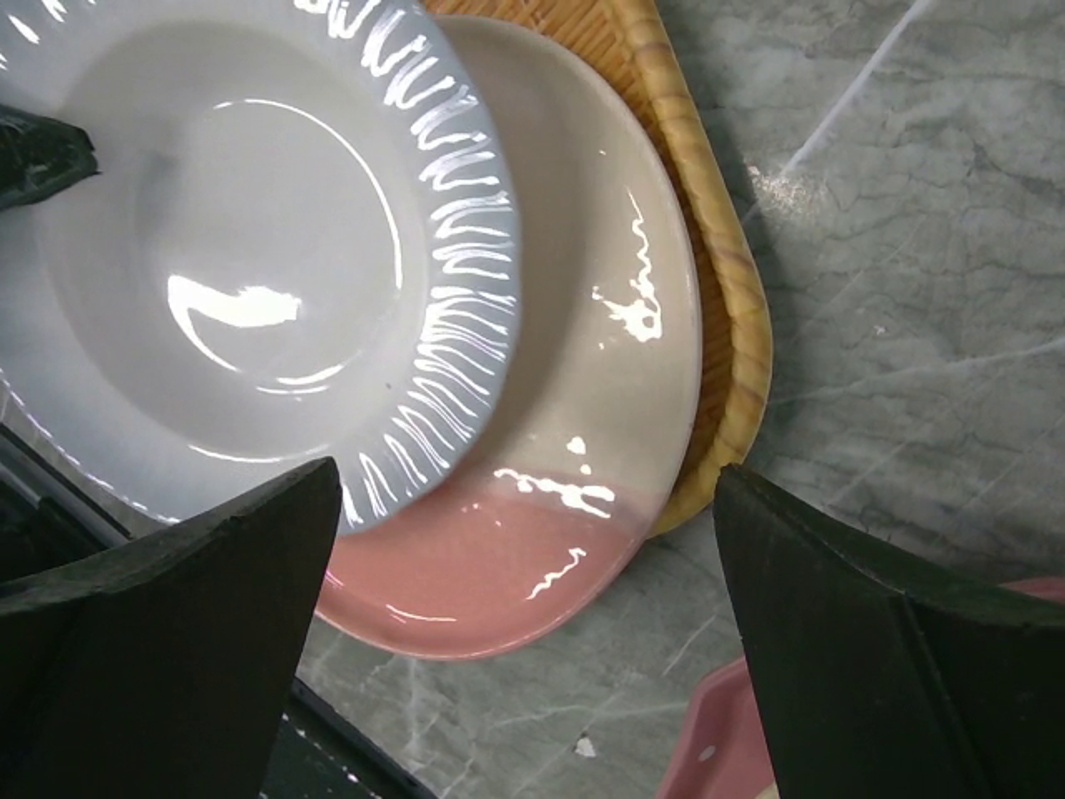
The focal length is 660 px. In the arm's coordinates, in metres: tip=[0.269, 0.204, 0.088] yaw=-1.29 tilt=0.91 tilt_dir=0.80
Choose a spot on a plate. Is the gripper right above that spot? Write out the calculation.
Plate: at (496, 556)
Where the gripper would land: (607, 447)
Gap right in the picture ≈ -0.037 m
Gap up in the picture ≈ -0.039 m
Picture right, in the arm's axes = (cos(yaw), sin(yaw)) = (cos(-1.29), sin(-1.29)) = (0.277, -0.961)
Picture up, in the arm's axes = (-sin(yaw), cos(yaw)) = (0.961, 0.277)
Move = gap right · picture right + gap up · picture up = -0.037 · (0.277, -0.961) + (-0.039) · (0.961, 0.277) = (-0.048, 0.025) m
Goal = tip + move = (0.269, 0.204) + (-0.048, 0.025) = (0.221, 0.229) m
Length of the move = √((-0.048)² + 0.025²) = 0.054 m
Lined up (within 0.02 m)? 0.054 ≥ 0.02, so no
